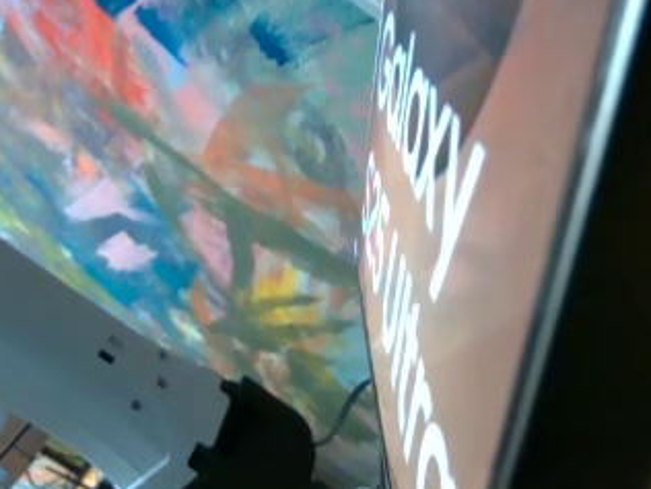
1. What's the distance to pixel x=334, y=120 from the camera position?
Somewhere near 93.4 cm.
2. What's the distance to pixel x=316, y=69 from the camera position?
Somewhere near 88.6 cm.
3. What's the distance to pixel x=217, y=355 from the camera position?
Somewhere near 154.6 cm.
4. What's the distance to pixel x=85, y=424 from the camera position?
Somewhere near 32.6 cm.
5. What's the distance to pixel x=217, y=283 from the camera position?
Somewhere near 133.6 cm.
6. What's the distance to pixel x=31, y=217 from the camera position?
Somewhere near 140.6 cm.
